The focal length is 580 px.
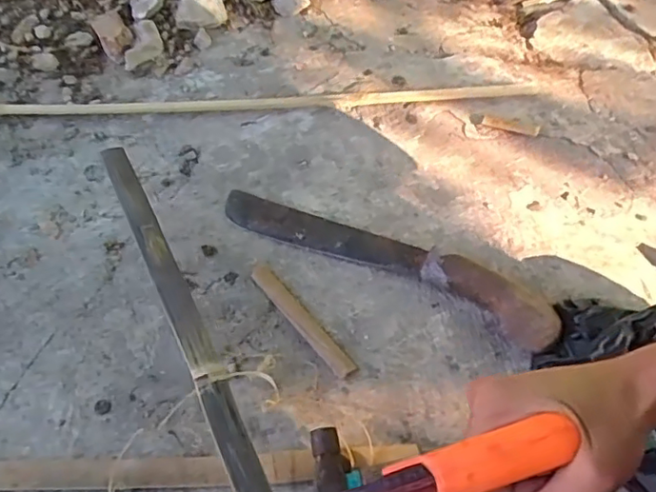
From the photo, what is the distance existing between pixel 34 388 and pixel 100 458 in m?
0.11

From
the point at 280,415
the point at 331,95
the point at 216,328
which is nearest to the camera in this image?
the point at 280,415

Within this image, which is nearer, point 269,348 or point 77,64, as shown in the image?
point 269,348

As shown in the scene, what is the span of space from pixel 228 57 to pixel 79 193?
342 mm

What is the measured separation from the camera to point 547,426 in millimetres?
317

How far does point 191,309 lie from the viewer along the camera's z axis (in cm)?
53.0

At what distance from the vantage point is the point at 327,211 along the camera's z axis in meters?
0.71

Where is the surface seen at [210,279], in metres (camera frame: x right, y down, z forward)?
(-0.132, 0.037, 0.648)

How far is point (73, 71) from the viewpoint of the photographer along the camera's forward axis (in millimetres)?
909

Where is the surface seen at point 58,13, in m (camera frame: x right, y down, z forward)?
(-0.479, -0.413, 1.001)

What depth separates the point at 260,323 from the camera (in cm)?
60.4

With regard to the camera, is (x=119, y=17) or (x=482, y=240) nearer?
(x=482, y=240)

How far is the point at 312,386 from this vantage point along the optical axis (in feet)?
1.85

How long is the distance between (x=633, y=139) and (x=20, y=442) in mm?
806

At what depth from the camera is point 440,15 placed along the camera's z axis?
1.00 meters

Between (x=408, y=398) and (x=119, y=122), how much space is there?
57.6cm

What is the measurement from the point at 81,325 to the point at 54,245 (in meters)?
0.14

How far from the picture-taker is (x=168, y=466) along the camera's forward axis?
0.51 m

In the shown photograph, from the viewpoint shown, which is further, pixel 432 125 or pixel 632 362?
pixel 432 125

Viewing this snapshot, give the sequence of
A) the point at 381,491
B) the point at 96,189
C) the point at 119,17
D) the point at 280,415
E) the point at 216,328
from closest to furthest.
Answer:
the point at 381,491 → the point at 280,415 → the point at 216,328 → the point at 96,189 → the point at 119,17

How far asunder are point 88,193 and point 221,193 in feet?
0.59

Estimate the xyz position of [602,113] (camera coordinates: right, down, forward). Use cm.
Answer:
(38.2, -18.5, 81.0)

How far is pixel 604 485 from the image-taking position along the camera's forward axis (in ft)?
0.99
